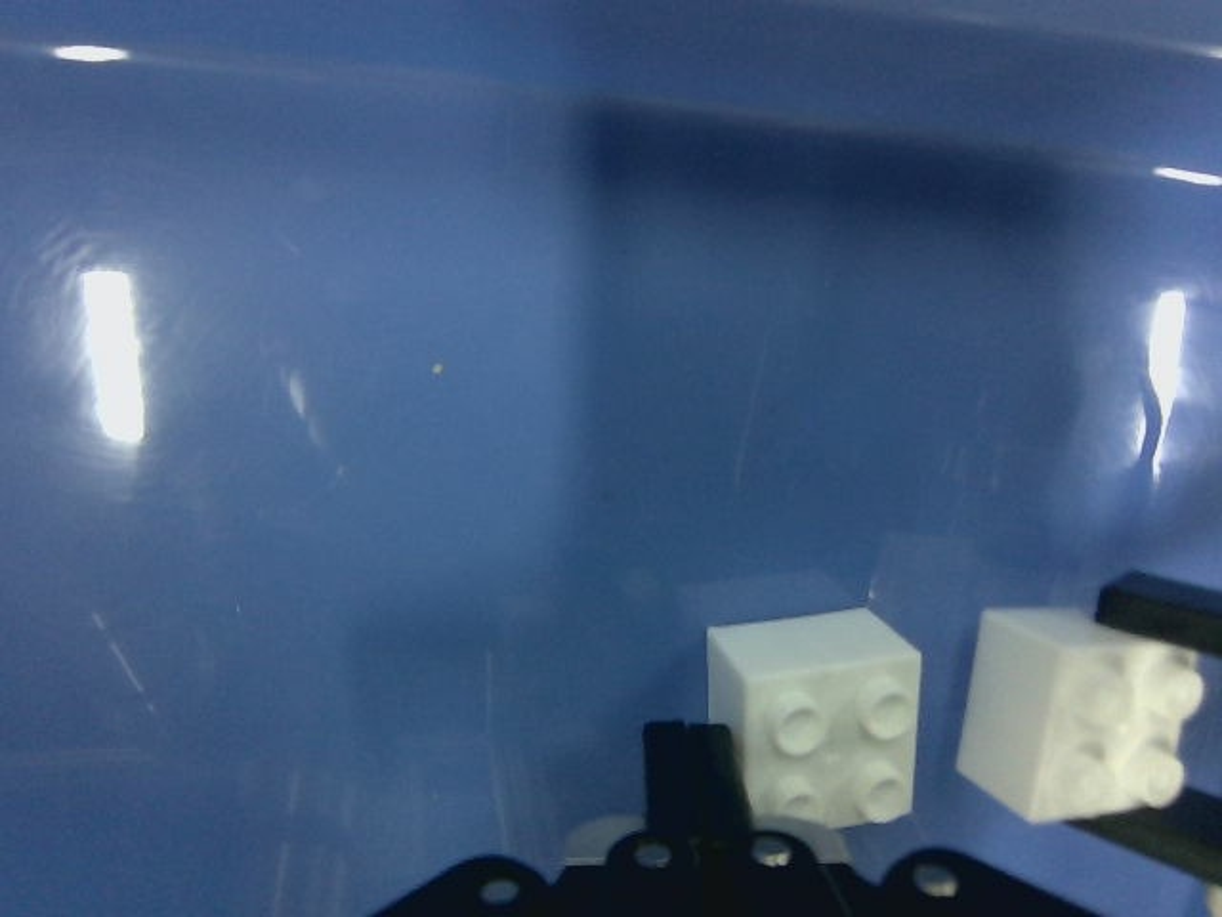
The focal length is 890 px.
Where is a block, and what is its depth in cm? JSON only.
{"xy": [816, 692], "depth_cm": 14.5}
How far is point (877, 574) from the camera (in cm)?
16.8
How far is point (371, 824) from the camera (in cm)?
15.7
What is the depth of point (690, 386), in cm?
14.9
